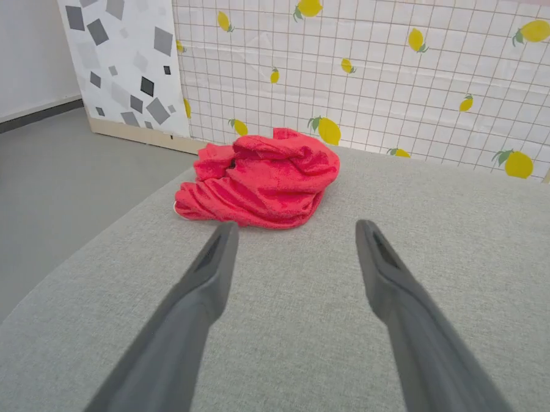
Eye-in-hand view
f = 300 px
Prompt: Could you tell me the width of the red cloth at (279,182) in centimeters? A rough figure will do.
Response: Probably around 10 cm.

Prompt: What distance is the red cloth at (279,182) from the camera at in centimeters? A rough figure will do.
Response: Looks like 32 cm.

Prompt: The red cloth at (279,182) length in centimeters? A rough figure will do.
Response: It's 16 cm long.

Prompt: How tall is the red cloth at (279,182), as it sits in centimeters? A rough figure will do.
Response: It's 8 cm tall.

